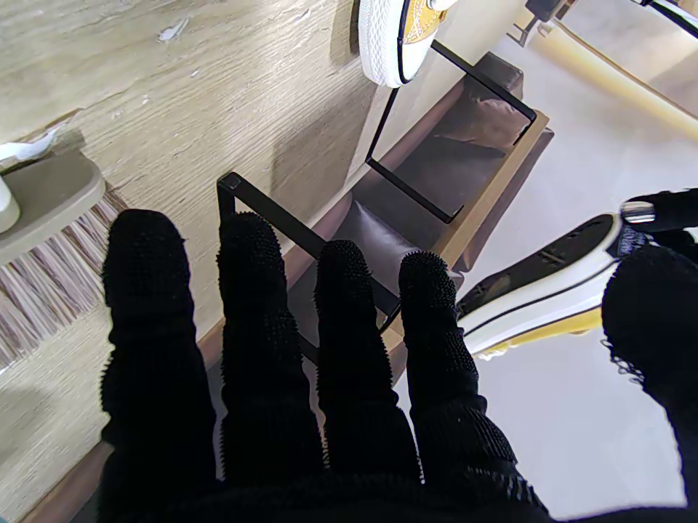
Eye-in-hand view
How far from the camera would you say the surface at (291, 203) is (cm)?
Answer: 44.2 cm.
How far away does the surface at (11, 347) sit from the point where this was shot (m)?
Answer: 0.171 m.
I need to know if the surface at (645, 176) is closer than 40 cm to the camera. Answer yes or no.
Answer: No.
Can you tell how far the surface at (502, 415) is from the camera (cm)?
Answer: 49.1 cm.
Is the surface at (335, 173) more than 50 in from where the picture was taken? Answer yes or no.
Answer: No.
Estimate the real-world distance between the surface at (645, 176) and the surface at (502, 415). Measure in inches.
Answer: 20.3 in.
